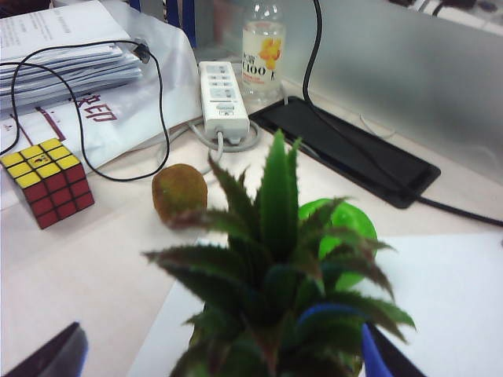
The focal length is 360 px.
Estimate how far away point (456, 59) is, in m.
0.450
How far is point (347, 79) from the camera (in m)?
0.569
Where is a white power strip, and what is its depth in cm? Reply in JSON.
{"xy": [224, 111], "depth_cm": 46.7}
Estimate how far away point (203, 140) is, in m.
0.482
